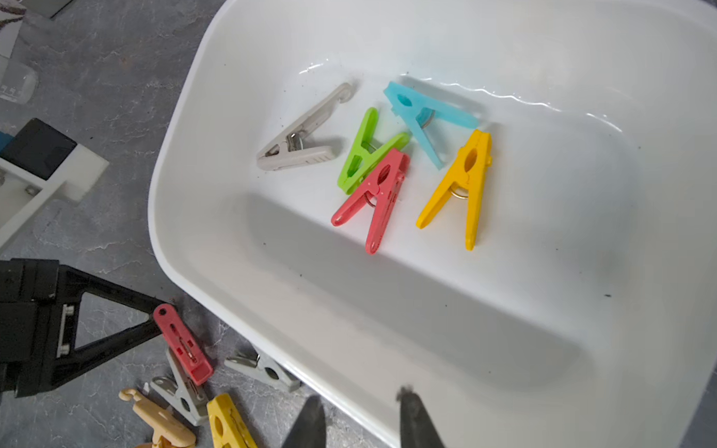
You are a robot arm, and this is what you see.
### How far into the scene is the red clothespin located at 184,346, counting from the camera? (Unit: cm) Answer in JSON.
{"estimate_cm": 24.1}

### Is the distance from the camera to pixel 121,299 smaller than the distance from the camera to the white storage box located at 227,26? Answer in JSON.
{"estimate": false}

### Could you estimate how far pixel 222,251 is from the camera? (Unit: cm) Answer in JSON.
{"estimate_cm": 21.2}

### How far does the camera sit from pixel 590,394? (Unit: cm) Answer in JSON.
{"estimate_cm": 14.7}

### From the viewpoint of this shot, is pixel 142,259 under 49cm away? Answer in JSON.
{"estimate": true}

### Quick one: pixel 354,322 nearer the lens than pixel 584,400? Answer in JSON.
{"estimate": false}

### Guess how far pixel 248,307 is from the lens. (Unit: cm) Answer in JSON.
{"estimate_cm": 17.1}

